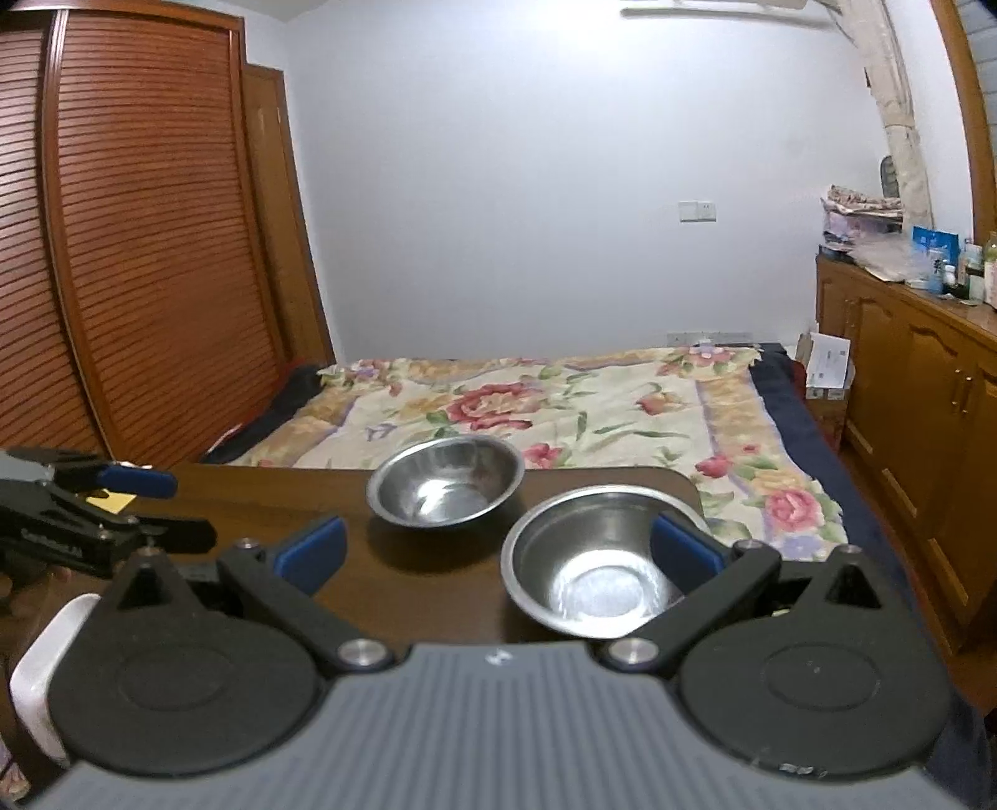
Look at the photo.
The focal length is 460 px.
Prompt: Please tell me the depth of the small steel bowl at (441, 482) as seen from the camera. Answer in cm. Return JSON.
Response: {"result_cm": 39.3}

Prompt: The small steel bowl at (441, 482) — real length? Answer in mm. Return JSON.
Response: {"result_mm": 125}

